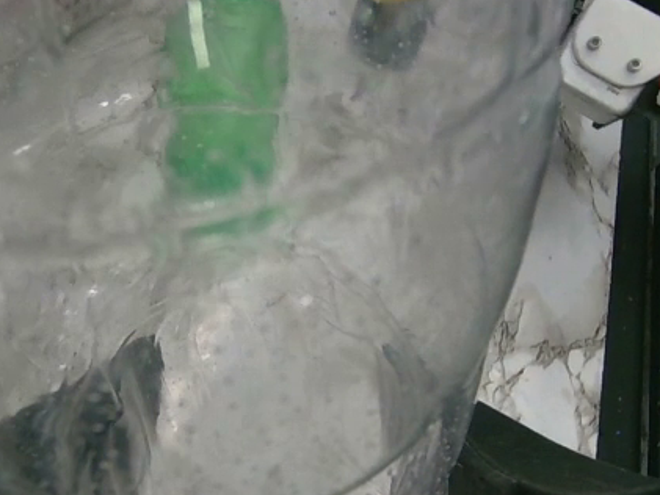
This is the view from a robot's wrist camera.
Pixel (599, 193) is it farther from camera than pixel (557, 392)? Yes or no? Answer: Yes.
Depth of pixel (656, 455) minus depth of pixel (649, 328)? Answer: -5.2 cm.
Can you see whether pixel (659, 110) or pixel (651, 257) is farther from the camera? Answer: Pixel (651, 257).
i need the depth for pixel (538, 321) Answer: 37.2 cm.
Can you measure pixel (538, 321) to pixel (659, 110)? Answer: 13.8 cm.
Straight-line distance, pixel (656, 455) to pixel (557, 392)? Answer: 6.6 cm.
